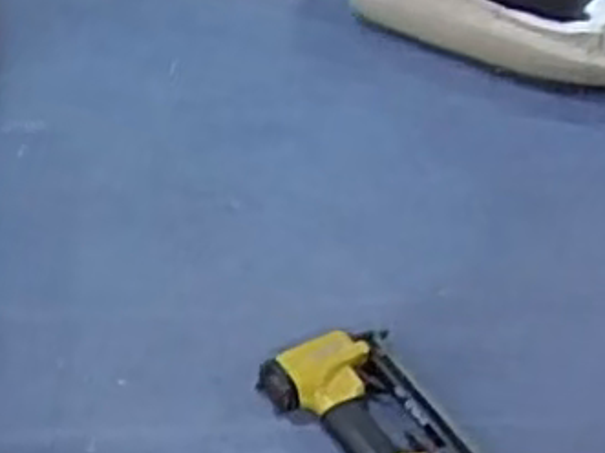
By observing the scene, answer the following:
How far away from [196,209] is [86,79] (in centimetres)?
24.3

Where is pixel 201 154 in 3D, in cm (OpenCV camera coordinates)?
(-11.6, -8.3, 131.8)

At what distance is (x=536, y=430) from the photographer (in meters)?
1.128

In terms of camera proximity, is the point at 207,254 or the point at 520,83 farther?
the point at 520,83

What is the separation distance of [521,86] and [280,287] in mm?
478

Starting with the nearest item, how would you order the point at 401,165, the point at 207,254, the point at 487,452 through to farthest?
the point at 487,452 → the point at 207,254 → the point at 401,165

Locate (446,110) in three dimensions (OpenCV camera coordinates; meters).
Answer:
(0.180, -0.144, 1.436)

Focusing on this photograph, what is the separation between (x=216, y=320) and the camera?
3.839 ft

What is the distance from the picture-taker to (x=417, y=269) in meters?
1.249

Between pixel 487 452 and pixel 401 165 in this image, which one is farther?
pixel 401 165

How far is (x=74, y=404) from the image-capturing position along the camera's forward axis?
109.4 cm

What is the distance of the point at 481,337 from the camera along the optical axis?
3.927 ft

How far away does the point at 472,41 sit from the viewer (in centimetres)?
149.7

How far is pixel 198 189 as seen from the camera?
130.1cm

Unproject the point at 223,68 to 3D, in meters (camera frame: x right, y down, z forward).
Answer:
(-0.099, -0.199, 1.446)

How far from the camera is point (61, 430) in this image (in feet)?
3.504

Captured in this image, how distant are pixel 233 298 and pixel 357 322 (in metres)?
0.131

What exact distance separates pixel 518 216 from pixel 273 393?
15.35 inches

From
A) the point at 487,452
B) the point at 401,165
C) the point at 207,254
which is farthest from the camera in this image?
the point at 401,165

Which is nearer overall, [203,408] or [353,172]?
[203,408]

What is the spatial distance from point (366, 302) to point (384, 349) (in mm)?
73

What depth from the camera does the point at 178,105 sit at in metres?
1.368

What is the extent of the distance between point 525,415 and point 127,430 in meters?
0.393
